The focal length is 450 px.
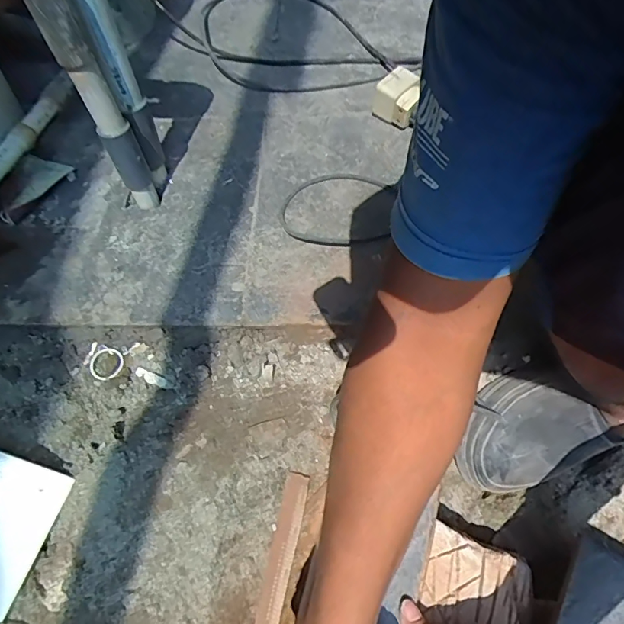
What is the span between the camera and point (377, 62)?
0.807 m

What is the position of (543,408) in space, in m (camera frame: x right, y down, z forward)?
(0.251, 0.105, 0.487)

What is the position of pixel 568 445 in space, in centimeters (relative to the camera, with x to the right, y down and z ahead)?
(26.9, 14.0, 47.0)

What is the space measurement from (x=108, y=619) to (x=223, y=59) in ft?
2.843

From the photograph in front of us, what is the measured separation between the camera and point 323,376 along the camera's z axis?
552mm

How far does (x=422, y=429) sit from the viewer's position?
27.1 centimetres

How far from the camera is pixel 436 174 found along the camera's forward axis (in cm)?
23.0

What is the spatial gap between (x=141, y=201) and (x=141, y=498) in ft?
1.348

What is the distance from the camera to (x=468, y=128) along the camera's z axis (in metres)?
0.205

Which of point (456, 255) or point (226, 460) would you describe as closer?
point (456, 255)

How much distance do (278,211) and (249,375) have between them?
23.6cm

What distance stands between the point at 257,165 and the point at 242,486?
0.465m

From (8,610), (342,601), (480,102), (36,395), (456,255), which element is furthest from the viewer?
(36,395)

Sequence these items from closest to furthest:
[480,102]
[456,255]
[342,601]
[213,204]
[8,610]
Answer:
1. [480,102]
2. [456,255]
3. [342,601]
4. [8,610]
5. [213,204]

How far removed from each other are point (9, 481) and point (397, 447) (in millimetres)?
429

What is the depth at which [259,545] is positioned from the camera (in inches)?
18.73

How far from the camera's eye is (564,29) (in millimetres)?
172

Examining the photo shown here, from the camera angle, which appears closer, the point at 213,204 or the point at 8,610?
the point at 8,610

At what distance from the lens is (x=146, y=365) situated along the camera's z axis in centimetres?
59.1

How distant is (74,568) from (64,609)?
38 mm

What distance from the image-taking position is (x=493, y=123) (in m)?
0.197

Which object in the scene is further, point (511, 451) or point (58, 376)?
point (58, 376)

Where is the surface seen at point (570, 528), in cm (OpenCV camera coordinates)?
(27.8, 23.3, 48.4)
